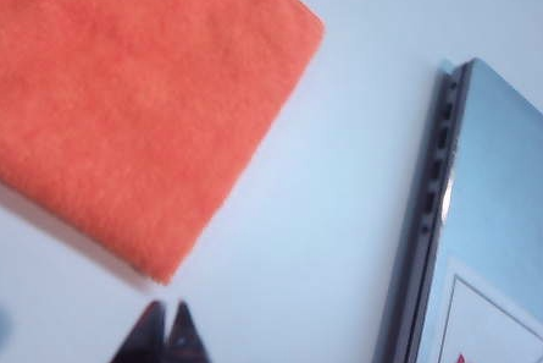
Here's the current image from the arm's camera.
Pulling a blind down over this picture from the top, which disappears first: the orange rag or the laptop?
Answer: the orange rag
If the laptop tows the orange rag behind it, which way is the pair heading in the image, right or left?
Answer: right
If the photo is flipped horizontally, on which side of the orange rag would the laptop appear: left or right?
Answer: left
